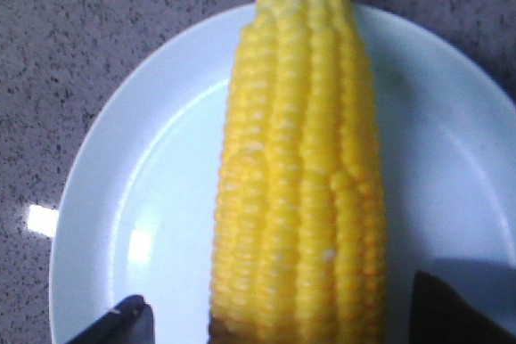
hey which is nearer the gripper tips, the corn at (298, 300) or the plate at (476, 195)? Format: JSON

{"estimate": "corn"}

